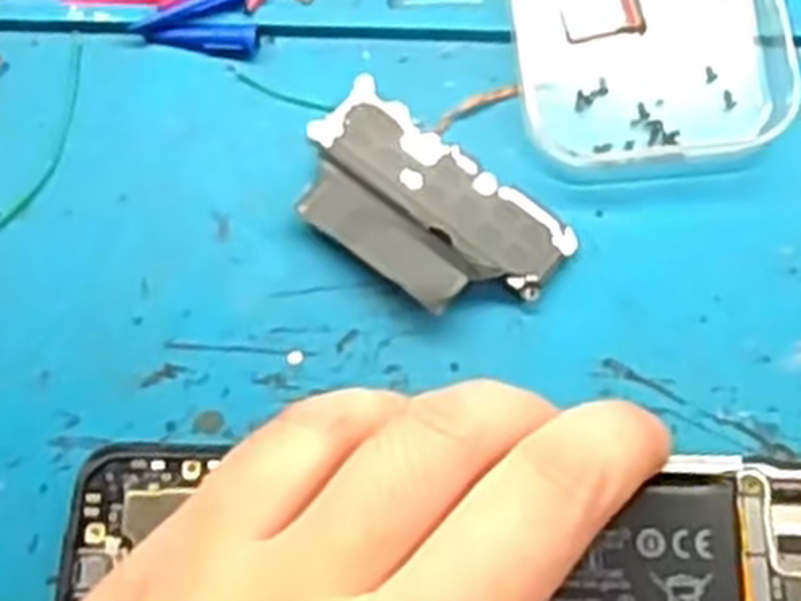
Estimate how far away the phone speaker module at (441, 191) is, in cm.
26.0
